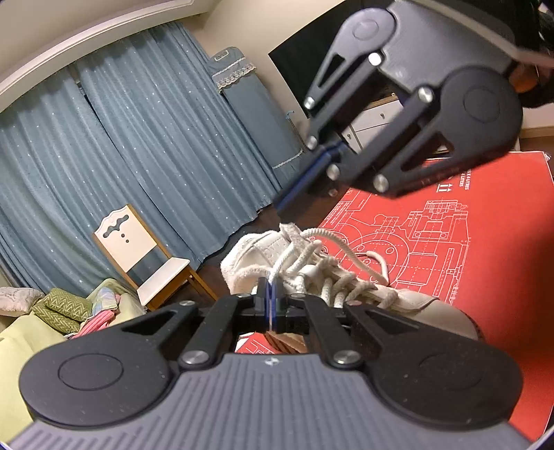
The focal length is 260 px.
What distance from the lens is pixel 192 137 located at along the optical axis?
2369mm

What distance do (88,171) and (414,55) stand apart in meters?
2.390

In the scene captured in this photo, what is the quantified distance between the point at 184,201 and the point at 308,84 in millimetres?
1526

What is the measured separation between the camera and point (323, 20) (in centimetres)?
142.8

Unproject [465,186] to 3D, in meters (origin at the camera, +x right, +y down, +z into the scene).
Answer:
(0.288, -0.052, 0.303)

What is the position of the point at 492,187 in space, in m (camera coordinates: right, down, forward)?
(0.311, -0.047, 0.262)

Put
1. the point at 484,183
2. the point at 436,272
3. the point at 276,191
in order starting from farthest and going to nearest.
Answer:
the point at 276,191
the point at 484,183
the point at 436,272

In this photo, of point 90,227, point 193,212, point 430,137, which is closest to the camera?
point 430,137

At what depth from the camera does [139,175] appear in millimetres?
2069

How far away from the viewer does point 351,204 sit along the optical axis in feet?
1.494

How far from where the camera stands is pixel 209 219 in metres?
2.485

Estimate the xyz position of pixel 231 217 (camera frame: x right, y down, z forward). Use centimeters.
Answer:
(-40.8, -3.7, 262.2)

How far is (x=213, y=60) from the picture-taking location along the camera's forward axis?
215.0 centimetres

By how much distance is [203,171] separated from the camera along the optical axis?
244.3cm

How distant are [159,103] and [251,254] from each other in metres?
2.542

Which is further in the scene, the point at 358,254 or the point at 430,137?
the point at 358,254

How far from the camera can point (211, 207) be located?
2.498 meters

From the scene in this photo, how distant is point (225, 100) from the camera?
245.6 centimetres

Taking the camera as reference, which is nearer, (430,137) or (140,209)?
(430,137)

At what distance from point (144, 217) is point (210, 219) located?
653 millimetres

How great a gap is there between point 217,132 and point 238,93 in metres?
0.461

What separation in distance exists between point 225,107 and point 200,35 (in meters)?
1.042
